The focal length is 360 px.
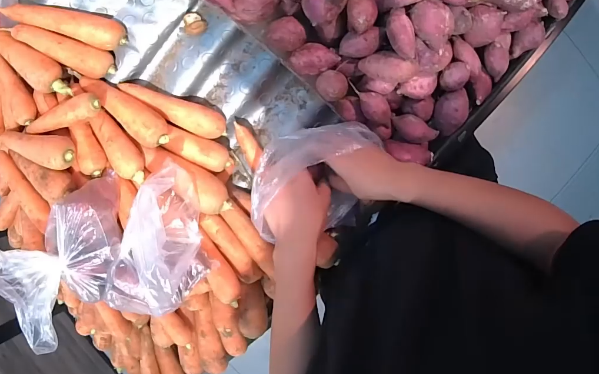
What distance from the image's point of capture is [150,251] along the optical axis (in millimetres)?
375

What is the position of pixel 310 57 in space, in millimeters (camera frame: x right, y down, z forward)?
(20, -181, 486)

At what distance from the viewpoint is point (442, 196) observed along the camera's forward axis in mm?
410

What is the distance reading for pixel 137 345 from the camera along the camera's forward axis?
0.635 meters

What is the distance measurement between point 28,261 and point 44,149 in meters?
0.164

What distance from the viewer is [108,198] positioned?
454 mm

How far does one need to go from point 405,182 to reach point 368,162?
0.187ft

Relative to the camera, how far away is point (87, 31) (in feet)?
1.351

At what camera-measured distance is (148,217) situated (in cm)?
39.0

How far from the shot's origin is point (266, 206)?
488 millimetres

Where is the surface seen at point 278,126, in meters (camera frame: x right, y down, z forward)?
(-0.032, -0.099, 0.585)

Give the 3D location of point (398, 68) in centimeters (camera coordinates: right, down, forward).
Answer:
(13.4, -16.0, 45.5)

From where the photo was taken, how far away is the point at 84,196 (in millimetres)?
425

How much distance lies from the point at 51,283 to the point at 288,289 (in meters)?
0.336

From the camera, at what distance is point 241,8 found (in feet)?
1.421
